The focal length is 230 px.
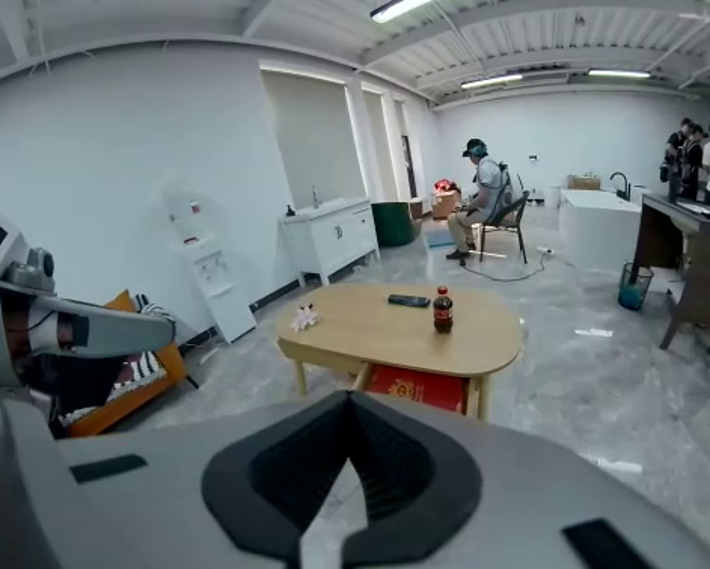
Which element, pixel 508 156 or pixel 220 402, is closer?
pixel 220 402

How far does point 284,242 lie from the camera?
238.0 centimetres

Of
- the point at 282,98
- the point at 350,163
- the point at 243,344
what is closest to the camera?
the point at 243,344

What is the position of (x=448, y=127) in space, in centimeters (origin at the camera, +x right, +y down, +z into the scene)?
(229.0, -382.0, 469.0)

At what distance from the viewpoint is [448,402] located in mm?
560

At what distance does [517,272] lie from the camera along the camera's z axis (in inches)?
73.39

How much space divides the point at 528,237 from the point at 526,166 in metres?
2.926

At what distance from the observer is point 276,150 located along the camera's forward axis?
2153mm

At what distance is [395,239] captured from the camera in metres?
3.168

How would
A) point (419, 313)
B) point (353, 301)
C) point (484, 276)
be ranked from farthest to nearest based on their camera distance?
point (484, 276), point (353, 301), point (419, 313)

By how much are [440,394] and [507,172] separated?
7.192 ft

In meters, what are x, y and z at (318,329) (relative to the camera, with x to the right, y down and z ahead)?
(-0.146, 0.183, 0.906)

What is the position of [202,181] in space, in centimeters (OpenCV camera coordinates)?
(-132.4, -89.0, 166.6)

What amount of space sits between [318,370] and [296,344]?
524mm

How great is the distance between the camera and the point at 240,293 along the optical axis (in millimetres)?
1790

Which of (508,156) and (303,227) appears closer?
(303,227)

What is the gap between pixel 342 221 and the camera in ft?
7.661

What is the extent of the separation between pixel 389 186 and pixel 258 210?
275.6 cm

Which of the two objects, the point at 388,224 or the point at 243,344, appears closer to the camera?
the point at 243,344

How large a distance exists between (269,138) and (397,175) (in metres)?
2.793

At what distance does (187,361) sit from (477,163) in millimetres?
3220

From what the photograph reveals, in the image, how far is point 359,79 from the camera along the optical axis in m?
2.876

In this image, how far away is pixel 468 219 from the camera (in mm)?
2118
